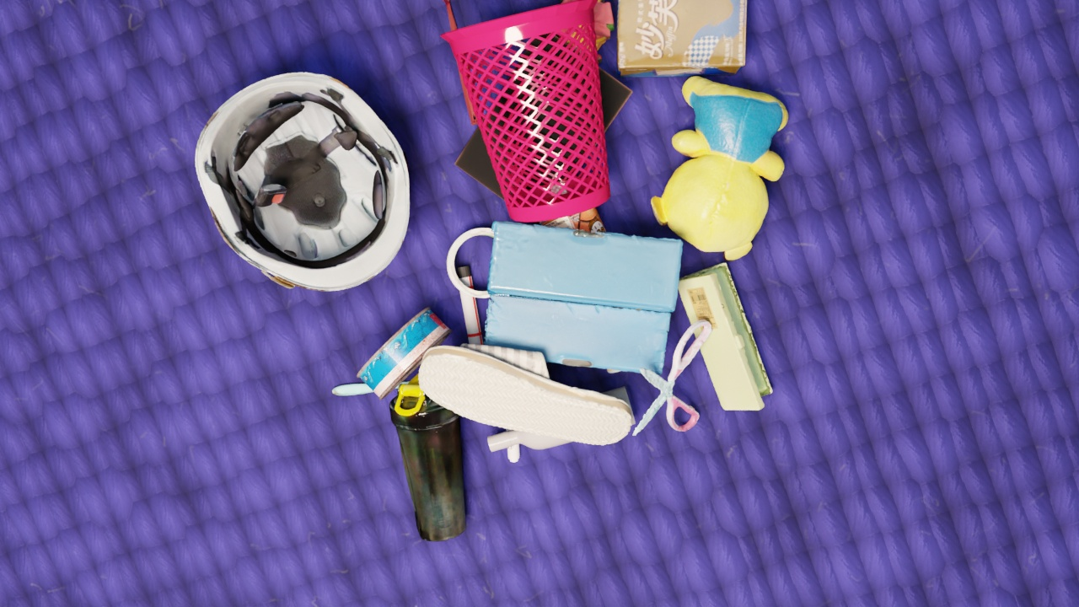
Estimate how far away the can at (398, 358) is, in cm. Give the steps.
Endpoints: (368, 386), (439, 318)
Real size ~ 12.9 cm
Size in the image = sqrt((439 - 368)**2 + (386 - 318)**2) = 98 px
Focal length ~ 770 px
Distance from the camera = focal length * real size / size in the image = 770 * 12.9 / 98 = 101.4 cm
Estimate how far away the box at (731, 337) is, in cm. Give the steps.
Endpoints: (700, 270), (751, 411)
Real size ~ 19.5 cm
Size in the image = sqrt((751 - 700)**2 + (411 - 270)**2) = 150 px
Distance from the camera = focal length * real size / size in the image = 770 * 19.5 / 150 = 100.1 cm
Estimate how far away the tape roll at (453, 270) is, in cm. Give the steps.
Endpoints: (479, 227), (474, 298)
Real size ~ 9.5 cm
Size in the image = sqrt((479 - 474)**2 + (298 - 227)**2) = 71 px
Distance from the camera = focal length * real size / size in the image = 770 * 9.5 / 71 = 103.0 cm
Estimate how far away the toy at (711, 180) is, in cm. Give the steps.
Endpoints: (743, 88), (699, 249)
Real size ~ 20.9 cm
Size in the image = sqrt((743 - 699)**2 + (249 - 88)**2) = 167 px
Distance from the camera = focal length * real size / size in the image = 770 * 20.9 / 167 = 96.4 cm
